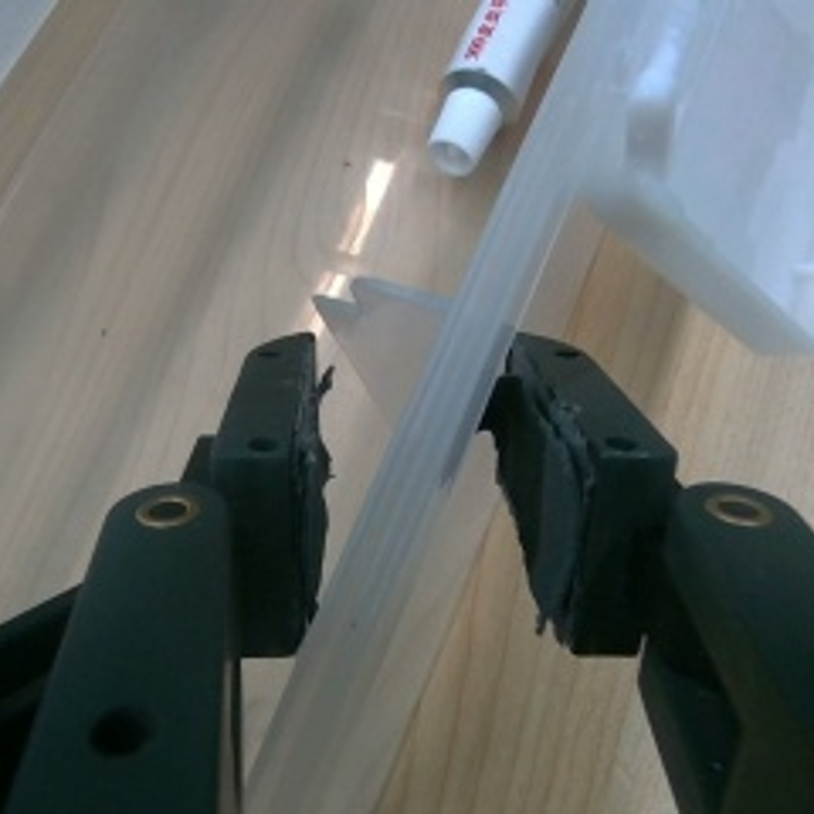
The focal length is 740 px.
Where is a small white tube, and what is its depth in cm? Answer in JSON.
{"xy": [493, 72], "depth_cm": 17.6}
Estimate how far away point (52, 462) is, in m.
0.19
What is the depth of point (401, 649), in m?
0.16
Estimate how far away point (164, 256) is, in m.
0.21
